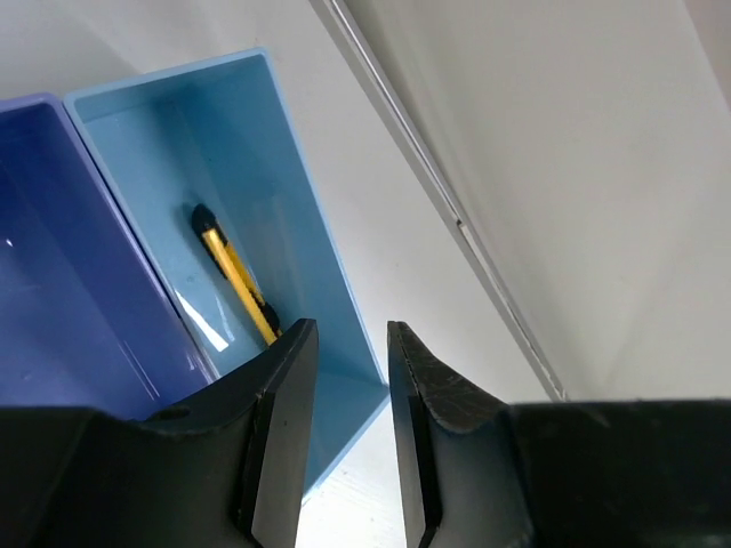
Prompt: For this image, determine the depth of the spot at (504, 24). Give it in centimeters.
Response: ~28.6 centimeters

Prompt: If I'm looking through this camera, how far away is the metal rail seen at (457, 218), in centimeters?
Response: ~41.8 centimeters

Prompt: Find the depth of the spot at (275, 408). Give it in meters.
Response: ~0.089 meters

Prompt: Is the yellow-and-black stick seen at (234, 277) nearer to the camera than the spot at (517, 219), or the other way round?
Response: the yellow-and-black stick seen at (234, 277)

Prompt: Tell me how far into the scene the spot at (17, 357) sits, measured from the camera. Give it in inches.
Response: ~6.6 inches

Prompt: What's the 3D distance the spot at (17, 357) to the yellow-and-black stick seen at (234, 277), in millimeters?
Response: ~93 millimeters

